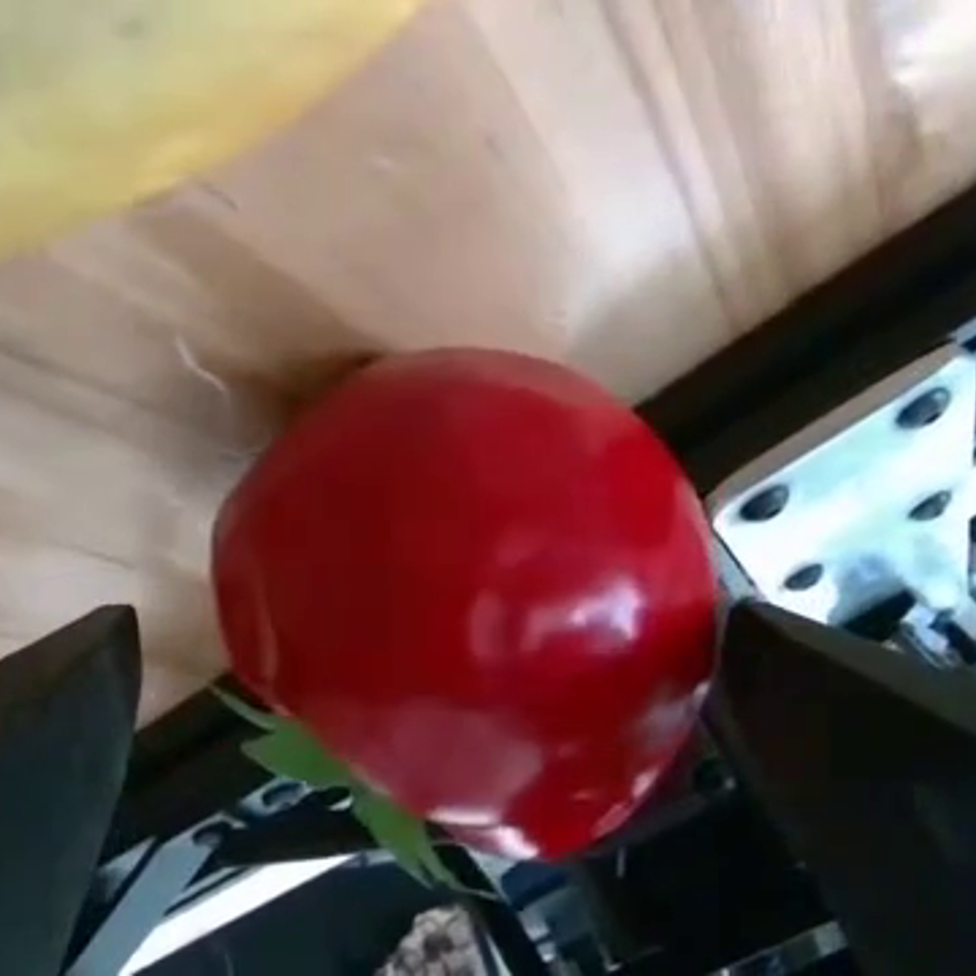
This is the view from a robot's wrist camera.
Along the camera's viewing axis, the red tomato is 96 mm out.
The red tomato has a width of 61 mm.
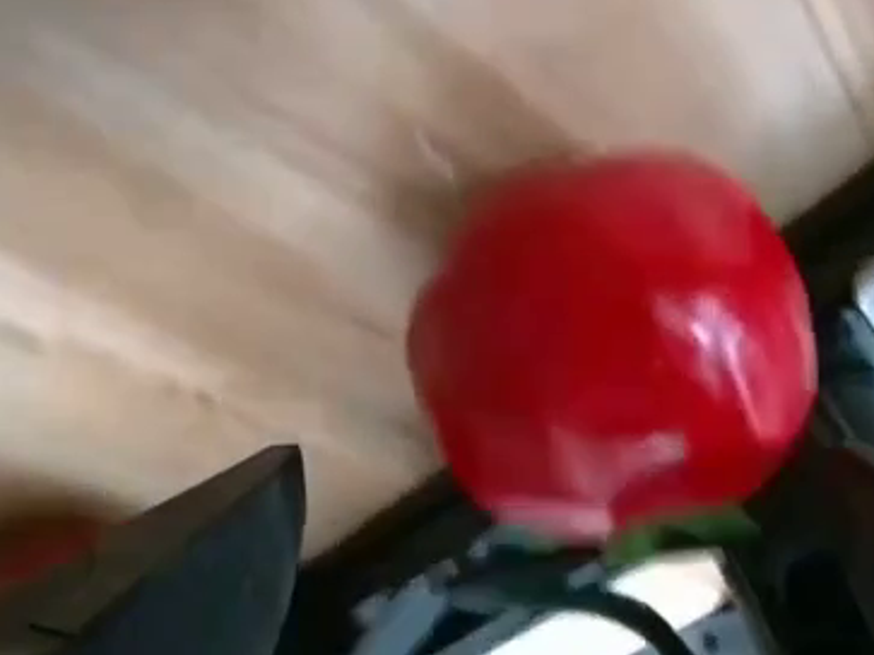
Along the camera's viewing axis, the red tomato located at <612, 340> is 114 mm out.
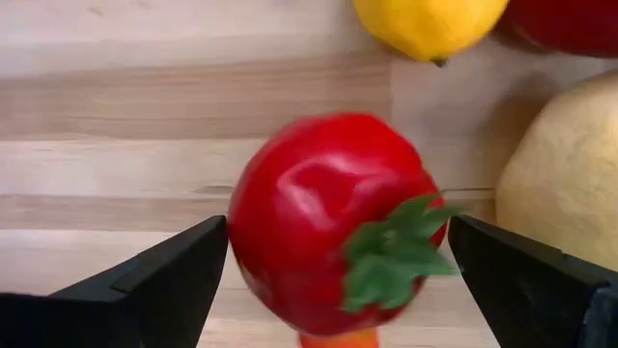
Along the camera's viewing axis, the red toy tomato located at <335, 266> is 92 mm out.
